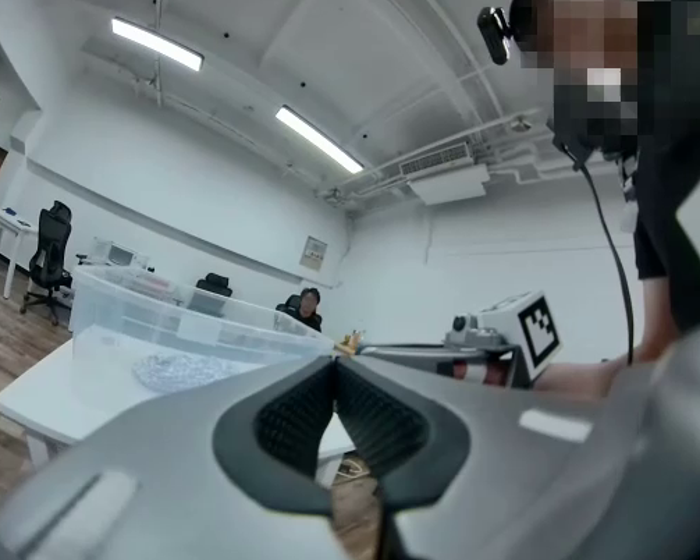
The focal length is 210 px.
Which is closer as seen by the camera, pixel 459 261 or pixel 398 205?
pixel 459 261

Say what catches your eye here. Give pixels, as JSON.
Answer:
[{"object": "basket", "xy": [120, 300]}]

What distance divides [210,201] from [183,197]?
0.408 metres

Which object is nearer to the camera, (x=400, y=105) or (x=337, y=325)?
(x=400, y=105)

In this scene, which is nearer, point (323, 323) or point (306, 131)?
point (306, 131)

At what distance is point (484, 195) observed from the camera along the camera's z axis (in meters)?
2.479

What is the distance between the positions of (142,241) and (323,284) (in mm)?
3012

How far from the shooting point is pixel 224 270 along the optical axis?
9.219ft

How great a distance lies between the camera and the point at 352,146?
8.474ft

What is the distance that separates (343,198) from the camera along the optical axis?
354.2cm

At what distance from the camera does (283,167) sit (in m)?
3.076

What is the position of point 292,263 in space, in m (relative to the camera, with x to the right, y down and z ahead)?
(-0.969, -0.263, 3.477)

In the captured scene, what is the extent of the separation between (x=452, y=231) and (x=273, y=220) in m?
2.730

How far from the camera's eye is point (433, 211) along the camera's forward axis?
2993 mm

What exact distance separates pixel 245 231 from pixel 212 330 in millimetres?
2984

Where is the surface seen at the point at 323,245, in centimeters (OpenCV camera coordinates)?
(-49.0, -63.3, 384.6)

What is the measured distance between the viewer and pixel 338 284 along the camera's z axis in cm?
397.2

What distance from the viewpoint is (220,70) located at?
4.370 ft
